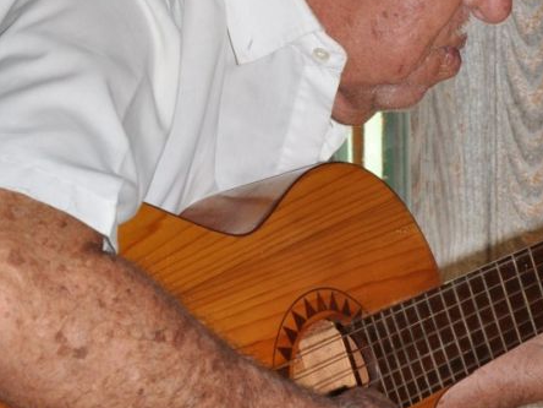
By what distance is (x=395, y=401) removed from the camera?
1665 mm

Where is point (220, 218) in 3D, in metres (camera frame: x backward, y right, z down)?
(-1.54, -0.06, 0.02)

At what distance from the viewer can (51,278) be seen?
42.5 inches

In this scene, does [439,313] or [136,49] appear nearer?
[136,49]

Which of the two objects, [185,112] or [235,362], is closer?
[235,362]

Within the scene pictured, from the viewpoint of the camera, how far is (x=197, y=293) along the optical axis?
4.75 ft

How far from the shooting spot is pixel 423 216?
7.78 ft

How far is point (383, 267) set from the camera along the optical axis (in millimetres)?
1683

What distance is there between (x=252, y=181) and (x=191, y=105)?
0.19 meters

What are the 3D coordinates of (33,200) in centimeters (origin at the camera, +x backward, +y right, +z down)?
(-107, -18, 0)

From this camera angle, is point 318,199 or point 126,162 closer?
point 126,162

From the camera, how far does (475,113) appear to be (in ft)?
7.59

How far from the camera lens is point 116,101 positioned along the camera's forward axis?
1.16 meters

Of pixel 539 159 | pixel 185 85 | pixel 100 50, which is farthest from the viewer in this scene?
pixel 539 159

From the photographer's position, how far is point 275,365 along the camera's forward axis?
4.93 feet

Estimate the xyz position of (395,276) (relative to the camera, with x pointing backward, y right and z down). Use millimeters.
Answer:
(-1697, 152, 89)

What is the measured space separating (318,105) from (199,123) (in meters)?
0.21

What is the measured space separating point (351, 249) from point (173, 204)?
0.22 meters

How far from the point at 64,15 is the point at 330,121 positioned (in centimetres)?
71

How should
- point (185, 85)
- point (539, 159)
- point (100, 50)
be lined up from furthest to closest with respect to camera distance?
point (539, 159), point (185, 85), point (100, 50)

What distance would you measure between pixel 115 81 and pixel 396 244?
0.64 m

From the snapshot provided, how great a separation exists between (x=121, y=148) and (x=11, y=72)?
0.36 ft

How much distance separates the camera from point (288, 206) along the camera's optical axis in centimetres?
159
